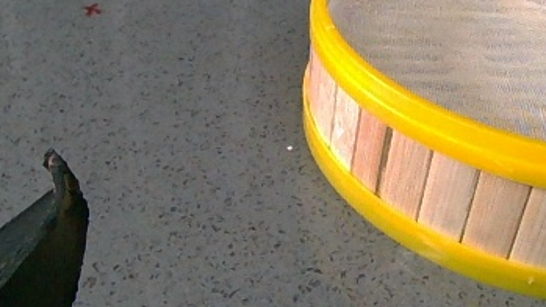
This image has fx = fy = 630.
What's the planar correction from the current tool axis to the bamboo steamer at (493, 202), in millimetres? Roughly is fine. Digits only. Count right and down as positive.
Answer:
66, 84
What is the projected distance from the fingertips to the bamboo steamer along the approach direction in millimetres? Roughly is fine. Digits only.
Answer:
92
